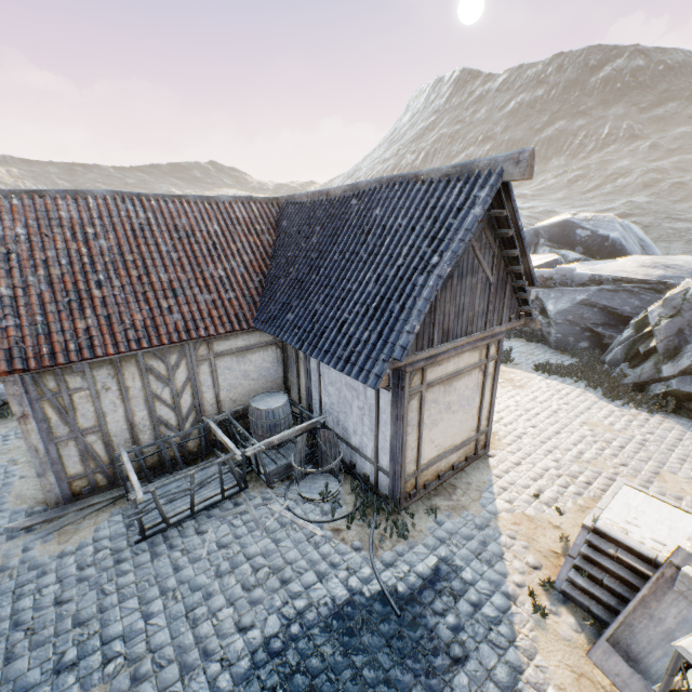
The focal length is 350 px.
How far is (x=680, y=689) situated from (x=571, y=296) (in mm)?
14969

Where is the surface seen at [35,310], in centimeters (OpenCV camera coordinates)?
(-569, -64, 633)

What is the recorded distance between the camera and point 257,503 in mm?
6836

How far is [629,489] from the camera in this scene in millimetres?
6016

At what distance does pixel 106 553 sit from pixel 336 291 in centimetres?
605

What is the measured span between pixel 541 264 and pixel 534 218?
31.1 m

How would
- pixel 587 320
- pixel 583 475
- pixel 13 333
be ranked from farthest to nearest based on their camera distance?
pixel 587 320, pixel 583 475, pixel 13 333

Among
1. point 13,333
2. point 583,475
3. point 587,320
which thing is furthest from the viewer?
point 587,320

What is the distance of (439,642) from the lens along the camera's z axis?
4.51 m

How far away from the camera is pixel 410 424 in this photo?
6.16m

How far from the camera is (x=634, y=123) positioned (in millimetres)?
66125

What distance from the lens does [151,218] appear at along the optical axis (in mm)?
8461

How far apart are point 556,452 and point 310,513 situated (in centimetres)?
592

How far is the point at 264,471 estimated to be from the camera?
7012 millimetres

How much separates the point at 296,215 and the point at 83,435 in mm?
7097

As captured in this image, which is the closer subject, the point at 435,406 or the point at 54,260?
the point at 435,406

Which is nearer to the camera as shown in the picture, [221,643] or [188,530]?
[221,643]

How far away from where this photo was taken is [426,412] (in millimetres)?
6375

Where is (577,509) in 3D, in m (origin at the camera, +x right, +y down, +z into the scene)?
(4.39, 3.10, 6.55)

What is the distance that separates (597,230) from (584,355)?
1311 cm

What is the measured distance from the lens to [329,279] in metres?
6.97

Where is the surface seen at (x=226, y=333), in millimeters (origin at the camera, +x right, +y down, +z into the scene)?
(-2707, -282, 7840)

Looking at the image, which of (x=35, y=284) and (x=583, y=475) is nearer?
(x=35, y=284)
